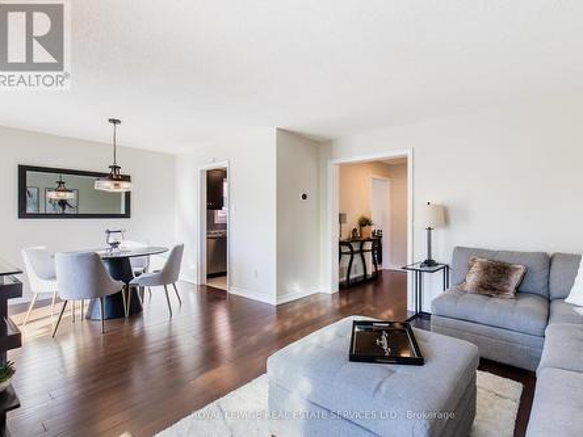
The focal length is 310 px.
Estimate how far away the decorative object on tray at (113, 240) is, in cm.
406.2
